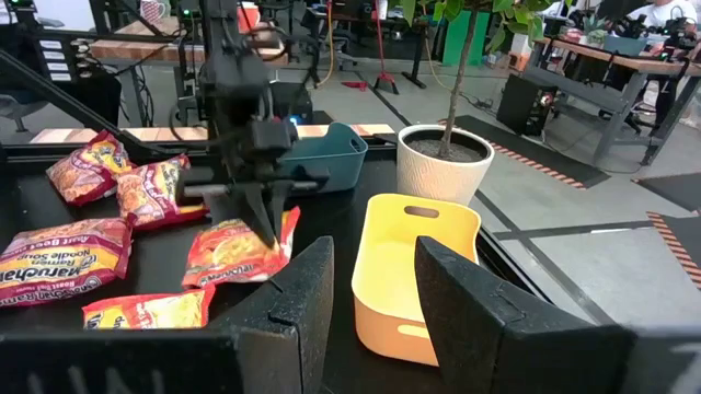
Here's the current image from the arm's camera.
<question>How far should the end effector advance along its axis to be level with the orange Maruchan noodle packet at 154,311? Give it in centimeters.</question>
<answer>17.7 centimeters from the fingertips.</answer>
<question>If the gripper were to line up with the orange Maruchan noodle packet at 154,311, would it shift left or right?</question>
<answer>Confirmed: left.</answer>
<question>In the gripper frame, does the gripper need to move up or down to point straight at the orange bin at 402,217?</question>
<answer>Go down.</answer>
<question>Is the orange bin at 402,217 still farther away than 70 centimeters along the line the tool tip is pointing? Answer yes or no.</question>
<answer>No</answer>
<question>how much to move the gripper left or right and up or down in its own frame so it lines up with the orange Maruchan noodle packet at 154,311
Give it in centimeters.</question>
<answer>It's 19.2 centimeters left and 16.1 centimeters down.</answer>
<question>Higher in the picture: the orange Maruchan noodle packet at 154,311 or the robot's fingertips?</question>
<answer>In the picture, the robot's fingertips appear higher than the orange Maruchan noodle packet at 154,311.</answer>
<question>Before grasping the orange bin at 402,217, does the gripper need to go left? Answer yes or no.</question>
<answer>No</answer>
